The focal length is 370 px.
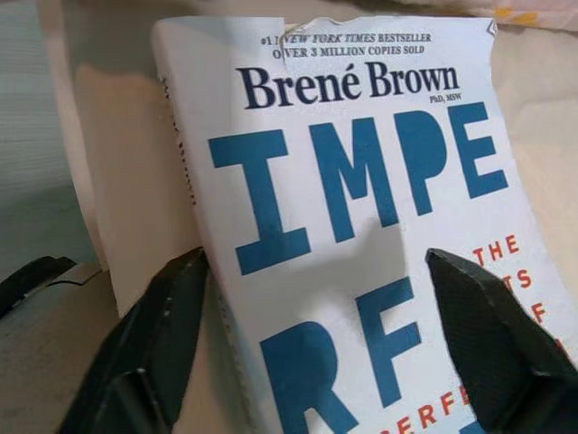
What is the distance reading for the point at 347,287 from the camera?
0.12 meters

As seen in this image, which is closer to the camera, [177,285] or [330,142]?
[177,285]

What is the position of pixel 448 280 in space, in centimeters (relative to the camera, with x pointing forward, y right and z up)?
(9.6, 4.2, -1.8)

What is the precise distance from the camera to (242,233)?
0.10 metres

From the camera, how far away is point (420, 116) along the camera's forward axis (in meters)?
0.14

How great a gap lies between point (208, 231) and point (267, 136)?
3.3cm

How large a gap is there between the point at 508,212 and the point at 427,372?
2.82 inches

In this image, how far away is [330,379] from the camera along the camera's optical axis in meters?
0.11

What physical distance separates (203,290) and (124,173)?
0.146ft

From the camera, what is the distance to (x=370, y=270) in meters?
0.12

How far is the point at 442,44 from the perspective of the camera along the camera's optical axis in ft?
0.44

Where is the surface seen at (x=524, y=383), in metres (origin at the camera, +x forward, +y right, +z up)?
(0.068, 0.043, -0.032)

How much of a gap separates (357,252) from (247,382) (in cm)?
5.2

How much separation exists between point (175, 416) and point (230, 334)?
3.1 cm

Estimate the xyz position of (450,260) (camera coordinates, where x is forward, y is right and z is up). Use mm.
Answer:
(97, 43, -13)

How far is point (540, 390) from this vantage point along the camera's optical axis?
0.217 feet

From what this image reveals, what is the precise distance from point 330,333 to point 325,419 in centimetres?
2.8

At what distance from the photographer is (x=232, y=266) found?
0.335 feet

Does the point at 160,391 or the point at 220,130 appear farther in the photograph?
the point at 220,130

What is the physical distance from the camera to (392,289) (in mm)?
123

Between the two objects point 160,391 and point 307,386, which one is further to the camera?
point 307,386
